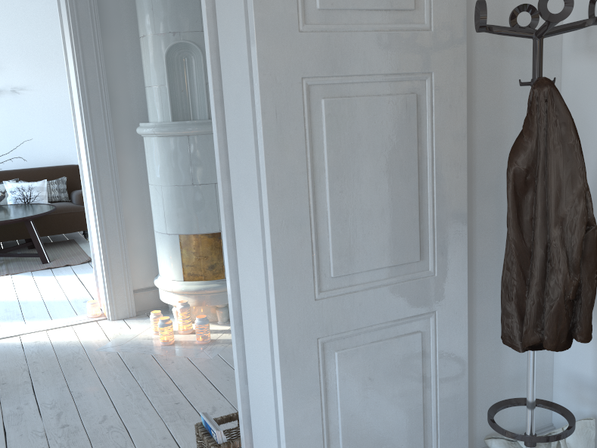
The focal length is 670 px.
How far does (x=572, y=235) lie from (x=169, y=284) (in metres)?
3.20

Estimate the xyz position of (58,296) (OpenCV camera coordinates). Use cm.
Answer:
(-194, 59, 546)

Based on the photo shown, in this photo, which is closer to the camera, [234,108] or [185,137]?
[234,108]

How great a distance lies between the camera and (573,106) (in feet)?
7.36

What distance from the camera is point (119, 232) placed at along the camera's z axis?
467 centimetres

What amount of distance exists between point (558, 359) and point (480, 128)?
3.07 feet

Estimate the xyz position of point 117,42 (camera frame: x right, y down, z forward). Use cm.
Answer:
(-120, -120, 455)

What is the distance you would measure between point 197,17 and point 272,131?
106 inches

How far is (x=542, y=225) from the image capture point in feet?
5.74

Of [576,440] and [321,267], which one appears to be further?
[576,440]

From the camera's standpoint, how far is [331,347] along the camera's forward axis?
1928 millimetres

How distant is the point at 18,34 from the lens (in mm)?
7896

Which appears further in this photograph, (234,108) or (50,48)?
(50,48)

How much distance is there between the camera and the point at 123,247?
4.69m

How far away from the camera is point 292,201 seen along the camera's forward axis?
180cm

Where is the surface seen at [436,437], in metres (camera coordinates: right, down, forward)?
(0.45, 0.70, 2.14)

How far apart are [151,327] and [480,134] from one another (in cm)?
286

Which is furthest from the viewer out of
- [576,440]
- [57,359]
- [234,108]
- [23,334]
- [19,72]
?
[19,72]

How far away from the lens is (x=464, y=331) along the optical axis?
2130mm

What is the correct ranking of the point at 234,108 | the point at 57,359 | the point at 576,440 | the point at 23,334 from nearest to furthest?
the point at 234,108, the point at 576,440, the point at 57,359, the point at 23,334

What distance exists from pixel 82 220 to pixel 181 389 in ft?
14.8

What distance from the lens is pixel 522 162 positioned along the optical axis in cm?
173

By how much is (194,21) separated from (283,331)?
2.85 m
